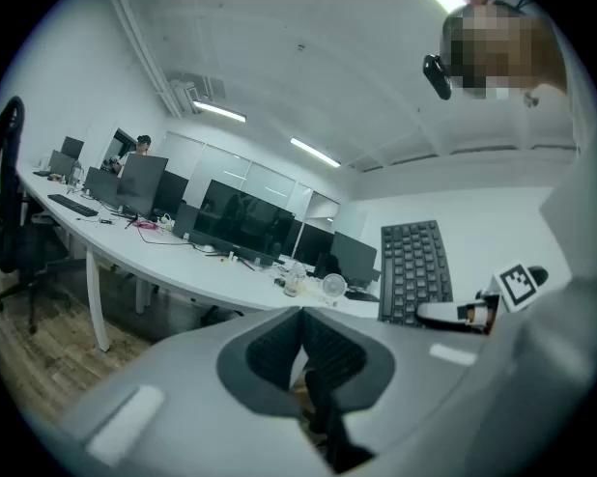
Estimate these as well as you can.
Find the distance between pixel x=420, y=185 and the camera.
230 cm
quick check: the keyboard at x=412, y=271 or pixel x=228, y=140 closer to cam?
The keyboard at x=412, y=271
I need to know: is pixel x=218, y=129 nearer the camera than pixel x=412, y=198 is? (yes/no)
No
